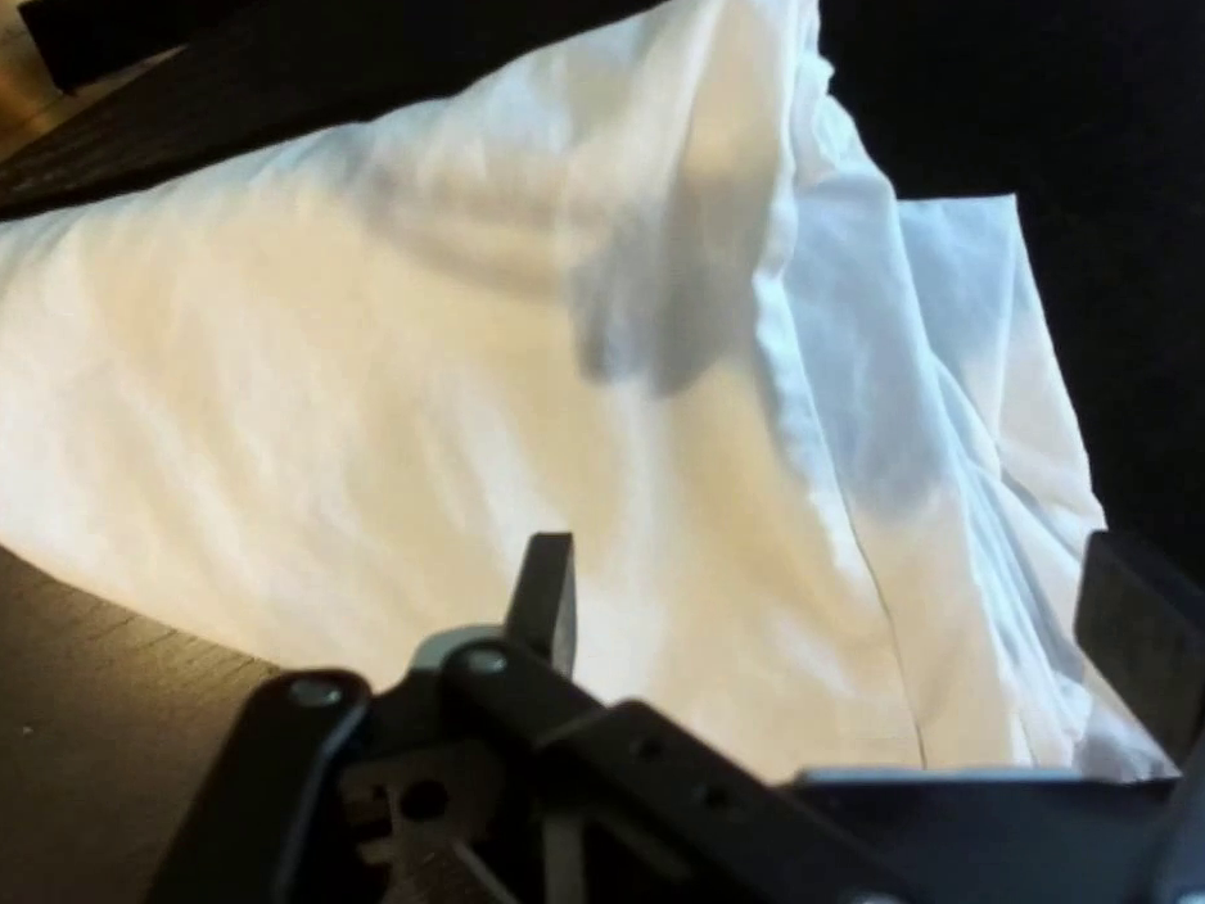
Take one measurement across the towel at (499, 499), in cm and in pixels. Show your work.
Real size ~ 28.3 cm
Endpoints: (122, 606), (1051, 345)
Size in the image = sqrt((1051 - 122)**2 + (606 - 345)**2) = 965 px
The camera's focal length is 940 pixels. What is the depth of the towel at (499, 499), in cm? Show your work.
Depth = focal length * real size / size in the image = 940 * 28.3 / 965 = 27.6 cm
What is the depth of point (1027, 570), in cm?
30.6
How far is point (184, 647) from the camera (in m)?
0.295
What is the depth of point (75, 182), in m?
0.256
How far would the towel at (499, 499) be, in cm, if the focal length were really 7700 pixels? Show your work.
Depth = focal length * real size / size in the image = 7700 * 28.3 / 965 = 225.8 cm
